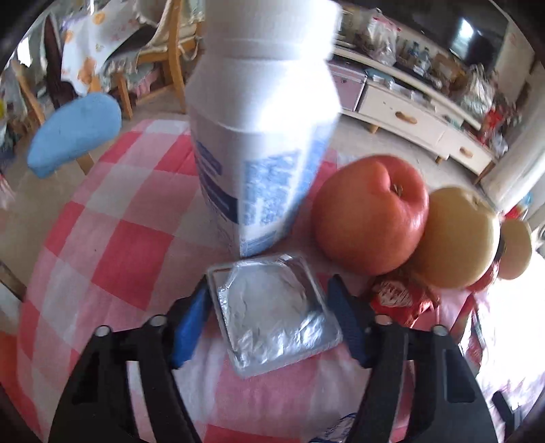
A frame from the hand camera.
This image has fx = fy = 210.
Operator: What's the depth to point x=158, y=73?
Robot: 42.4in.
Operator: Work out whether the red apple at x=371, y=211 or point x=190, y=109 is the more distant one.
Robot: The red apple at x=371, y=211.
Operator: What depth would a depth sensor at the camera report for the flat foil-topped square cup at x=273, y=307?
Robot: 3.8in.
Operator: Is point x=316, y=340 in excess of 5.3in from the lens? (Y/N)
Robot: N.
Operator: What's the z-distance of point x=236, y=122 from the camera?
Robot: 1.9in.
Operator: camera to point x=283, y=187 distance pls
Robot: 3.1in.
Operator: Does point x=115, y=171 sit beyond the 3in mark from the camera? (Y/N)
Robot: Y.
